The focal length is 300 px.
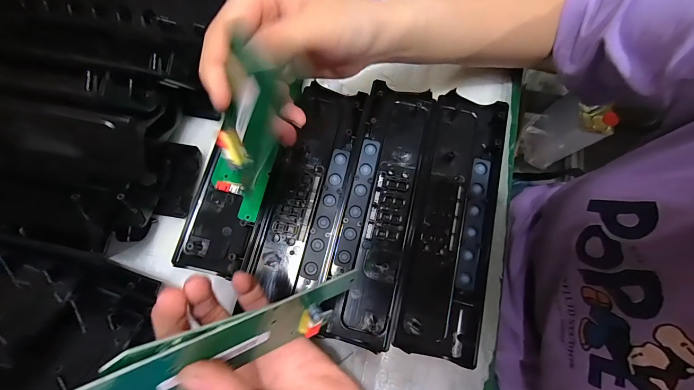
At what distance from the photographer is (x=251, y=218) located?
0.279 metres

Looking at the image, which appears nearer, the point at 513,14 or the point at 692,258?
the point at 692,258

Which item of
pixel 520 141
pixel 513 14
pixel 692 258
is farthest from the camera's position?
pixel 520 141

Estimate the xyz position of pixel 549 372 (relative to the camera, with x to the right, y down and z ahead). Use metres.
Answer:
(0.176, 0.155, 0.263)

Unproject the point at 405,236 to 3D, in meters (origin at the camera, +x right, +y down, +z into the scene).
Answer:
(0.055, 0.040, 0.287)

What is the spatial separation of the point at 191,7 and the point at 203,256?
212 mm

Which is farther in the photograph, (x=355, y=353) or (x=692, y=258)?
(x=355, y=353)

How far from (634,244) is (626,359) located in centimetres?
7.6

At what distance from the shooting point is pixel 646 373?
0.189 m

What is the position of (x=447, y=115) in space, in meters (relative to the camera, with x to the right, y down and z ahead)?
(0.105, -0.083, 0.315)

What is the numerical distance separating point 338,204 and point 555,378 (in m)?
0.236

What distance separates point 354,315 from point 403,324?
1.71 inches

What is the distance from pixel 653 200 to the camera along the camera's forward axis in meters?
0.200

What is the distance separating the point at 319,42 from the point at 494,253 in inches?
9.68

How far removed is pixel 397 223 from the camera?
0.290m

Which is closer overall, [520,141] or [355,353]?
[355,353]

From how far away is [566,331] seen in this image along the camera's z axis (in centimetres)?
24.9

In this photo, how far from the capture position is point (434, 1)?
0.228 metres

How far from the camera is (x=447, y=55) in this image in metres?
0.256

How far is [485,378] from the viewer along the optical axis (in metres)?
0.263

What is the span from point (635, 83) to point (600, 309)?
0.170 m

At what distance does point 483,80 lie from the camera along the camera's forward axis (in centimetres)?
33.5

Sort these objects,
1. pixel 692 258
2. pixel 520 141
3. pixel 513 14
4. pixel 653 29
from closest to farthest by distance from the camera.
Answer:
pixel 692 258 < pixel 653 29 < pixel 513 14 < pixel 520 141
